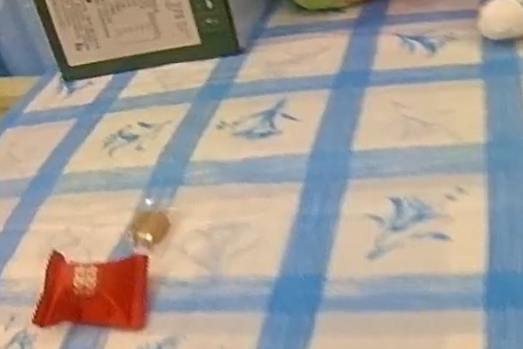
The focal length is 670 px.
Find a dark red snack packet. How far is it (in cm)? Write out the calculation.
Position in the image: (79, 294)
Edge pixels: (90, 324), (91, 263)
Span in pixels = √((91 − 90)² + (324 − 263)²) = 61 px
True span ≈ 3.5 cm
Depth = focal length × true span / span in pixels = 670 × 3.5 / 61 = 38.4 cm
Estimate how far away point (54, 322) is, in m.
0.360
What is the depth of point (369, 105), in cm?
48.5
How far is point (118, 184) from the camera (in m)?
0.470
